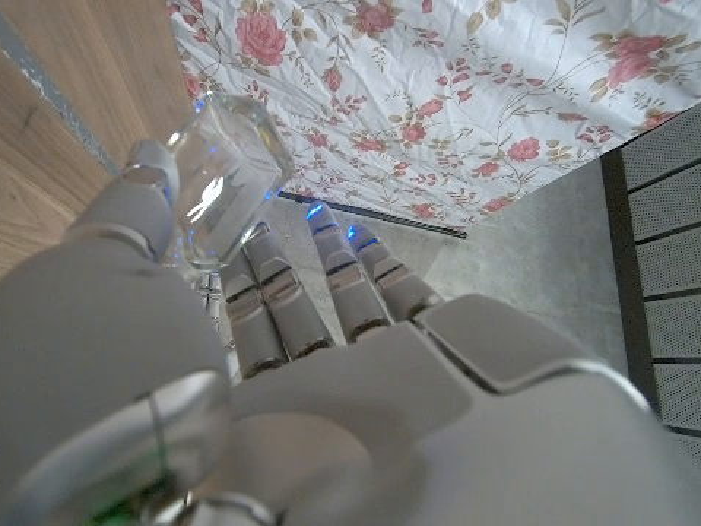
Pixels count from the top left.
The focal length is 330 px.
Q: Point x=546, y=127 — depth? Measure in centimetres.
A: 65.4 centimetres
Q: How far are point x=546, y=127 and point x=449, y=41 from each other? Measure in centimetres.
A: 27.7 centimetres
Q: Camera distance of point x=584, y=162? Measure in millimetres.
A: 736 millimetres
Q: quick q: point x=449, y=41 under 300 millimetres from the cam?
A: no
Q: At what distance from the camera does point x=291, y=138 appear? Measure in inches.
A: 28.6 inches
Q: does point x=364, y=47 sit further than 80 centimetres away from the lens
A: no
